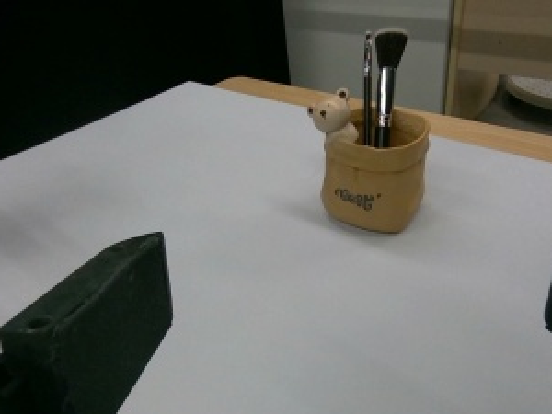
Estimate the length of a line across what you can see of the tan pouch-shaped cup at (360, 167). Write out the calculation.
Physical size ~ 7.2 cm
Opposite edges: (326, 165), (423, 173)
Apparent size = sqrt((423 - 326)**2 + (173 - 165)**2) = 97 px
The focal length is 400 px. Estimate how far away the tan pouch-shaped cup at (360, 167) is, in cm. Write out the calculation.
Depth = focal length * physical size / apparent size = 400 * 7.2 / 97 = 29.7 cm
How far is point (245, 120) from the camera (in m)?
0.519
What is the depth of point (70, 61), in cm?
118.8
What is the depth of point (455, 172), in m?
0.379
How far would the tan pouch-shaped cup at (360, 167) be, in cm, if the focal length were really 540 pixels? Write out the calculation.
Depth = focal length * physical size / apparent size = 540 * 7.2 / 97 = 40.1 cm
